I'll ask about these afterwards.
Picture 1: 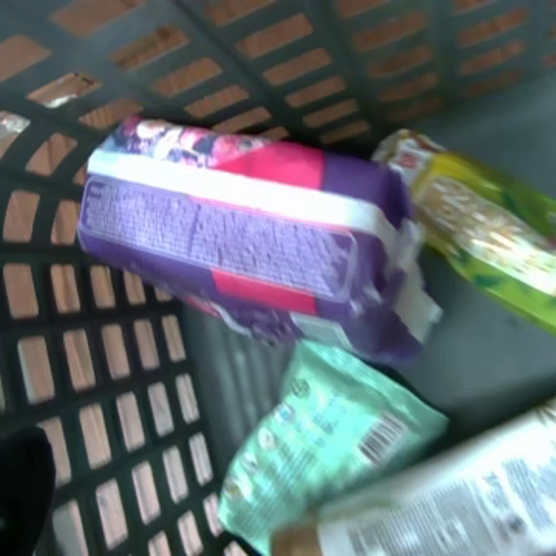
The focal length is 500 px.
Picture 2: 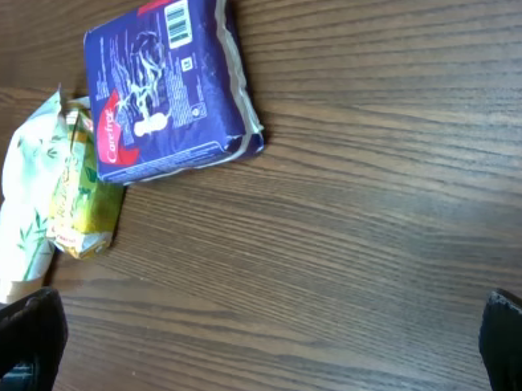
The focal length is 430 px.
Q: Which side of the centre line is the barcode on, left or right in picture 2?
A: Left.
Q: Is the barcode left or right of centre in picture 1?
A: Right.
